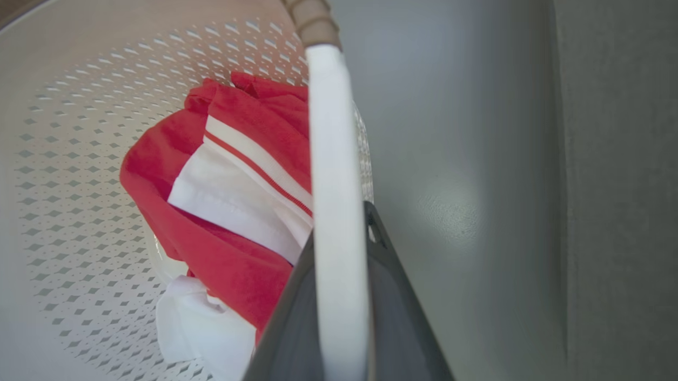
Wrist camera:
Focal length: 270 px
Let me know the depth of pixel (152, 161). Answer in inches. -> 6.5
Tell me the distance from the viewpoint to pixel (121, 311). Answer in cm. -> 23.1
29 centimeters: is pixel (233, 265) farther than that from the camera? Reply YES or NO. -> NO
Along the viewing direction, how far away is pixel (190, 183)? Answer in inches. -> 5.7
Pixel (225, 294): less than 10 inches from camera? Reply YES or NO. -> YES
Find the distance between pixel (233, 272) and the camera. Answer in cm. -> 12.5
